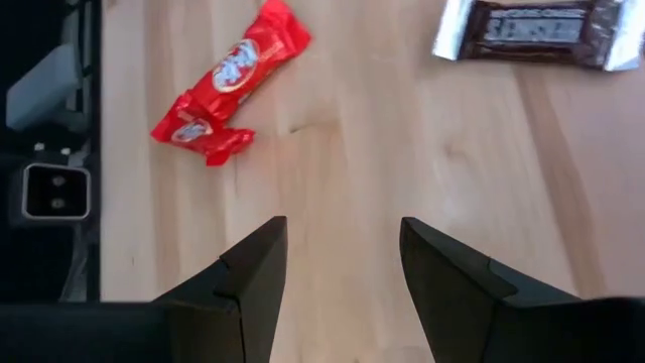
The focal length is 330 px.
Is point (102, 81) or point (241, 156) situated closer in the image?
point (241, 156)

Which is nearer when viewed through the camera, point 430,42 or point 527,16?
point 527,16

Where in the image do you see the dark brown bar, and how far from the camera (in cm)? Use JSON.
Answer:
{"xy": [533, 24], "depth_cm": 13.9}

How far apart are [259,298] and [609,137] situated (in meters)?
0.148

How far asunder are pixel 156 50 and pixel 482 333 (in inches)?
11.89

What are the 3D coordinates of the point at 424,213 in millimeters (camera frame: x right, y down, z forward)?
(50, 16, 159)

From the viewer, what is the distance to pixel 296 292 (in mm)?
185

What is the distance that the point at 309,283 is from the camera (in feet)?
0.597

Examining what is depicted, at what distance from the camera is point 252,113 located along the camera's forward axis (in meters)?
0.216

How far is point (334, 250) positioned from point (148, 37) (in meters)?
0.246

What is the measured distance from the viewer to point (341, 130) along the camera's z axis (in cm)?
18.5

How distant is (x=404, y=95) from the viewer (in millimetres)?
171

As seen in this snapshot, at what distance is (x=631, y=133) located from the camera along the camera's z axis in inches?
4.99

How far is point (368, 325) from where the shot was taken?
164mm

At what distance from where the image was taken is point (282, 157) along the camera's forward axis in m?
0.201

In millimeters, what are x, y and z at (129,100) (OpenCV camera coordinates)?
(-166, -68, 282)

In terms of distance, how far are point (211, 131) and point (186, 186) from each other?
0.053 metres

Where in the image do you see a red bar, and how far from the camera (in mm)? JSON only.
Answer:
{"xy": [227, 86], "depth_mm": 202}

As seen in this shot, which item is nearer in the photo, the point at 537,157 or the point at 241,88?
the point at 537,157
